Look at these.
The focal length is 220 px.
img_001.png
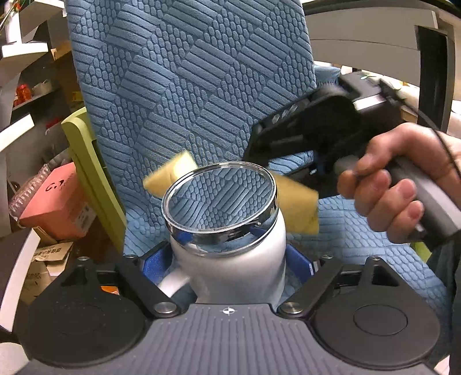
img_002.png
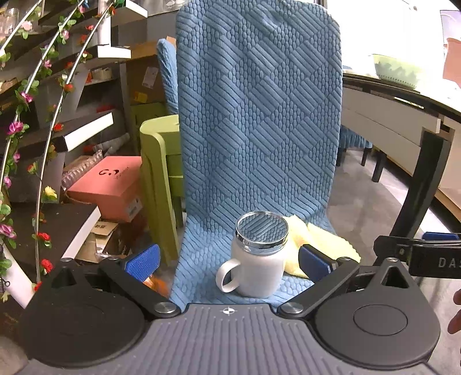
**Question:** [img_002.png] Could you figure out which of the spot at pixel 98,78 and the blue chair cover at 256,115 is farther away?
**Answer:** the spot at pixel 98,78

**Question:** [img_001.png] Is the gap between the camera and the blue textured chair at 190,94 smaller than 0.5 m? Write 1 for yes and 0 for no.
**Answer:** 1

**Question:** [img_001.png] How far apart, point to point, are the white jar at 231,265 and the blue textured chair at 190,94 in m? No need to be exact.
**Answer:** 0.23 m

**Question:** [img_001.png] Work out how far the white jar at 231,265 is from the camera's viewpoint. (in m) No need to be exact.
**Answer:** 0.11 m

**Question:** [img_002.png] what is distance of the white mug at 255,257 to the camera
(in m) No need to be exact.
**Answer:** 0.27 m

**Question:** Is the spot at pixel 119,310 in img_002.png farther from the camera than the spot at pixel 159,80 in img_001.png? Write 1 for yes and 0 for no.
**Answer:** 0

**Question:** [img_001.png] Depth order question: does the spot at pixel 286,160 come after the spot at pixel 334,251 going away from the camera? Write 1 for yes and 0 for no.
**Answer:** 1

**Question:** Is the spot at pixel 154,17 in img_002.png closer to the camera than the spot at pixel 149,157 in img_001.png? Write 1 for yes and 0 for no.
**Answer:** 0

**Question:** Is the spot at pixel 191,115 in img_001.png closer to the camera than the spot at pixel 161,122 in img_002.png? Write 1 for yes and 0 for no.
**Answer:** 1

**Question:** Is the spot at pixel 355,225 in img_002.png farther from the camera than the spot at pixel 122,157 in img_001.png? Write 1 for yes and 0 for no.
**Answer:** 1

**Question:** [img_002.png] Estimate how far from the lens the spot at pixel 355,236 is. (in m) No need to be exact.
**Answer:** 1.01 m

